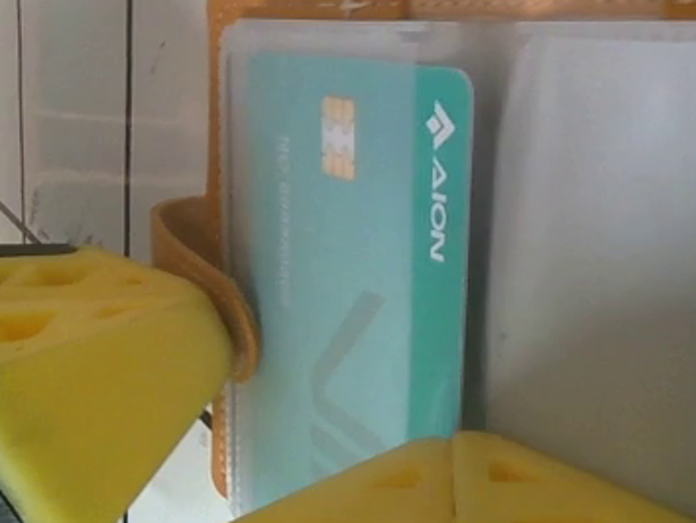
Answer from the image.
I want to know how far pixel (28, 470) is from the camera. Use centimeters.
approx. 11.4 centimeters
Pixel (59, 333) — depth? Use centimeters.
approx. 12.0 centimeters
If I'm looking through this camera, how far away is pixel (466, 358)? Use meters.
approx. 0.097 meters
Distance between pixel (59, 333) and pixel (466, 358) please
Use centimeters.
approx. 6.1 centimeters
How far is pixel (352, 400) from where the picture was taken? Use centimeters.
approx. 11.0 centimeters
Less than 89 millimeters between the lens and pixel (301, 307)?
no
